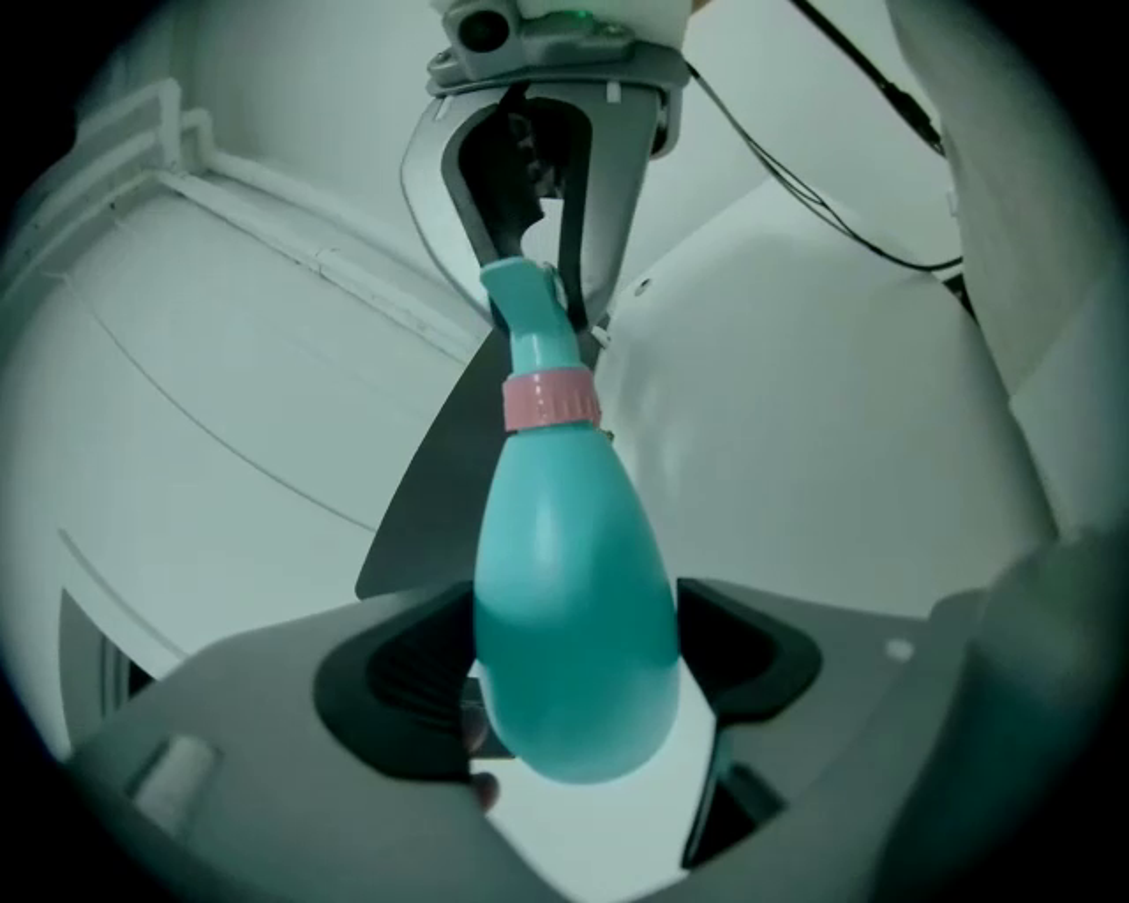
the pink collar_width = 1.9 cm
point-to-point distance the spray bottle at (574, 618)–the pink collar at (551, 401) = 7.6 cm
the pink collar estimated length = 3.4 cm
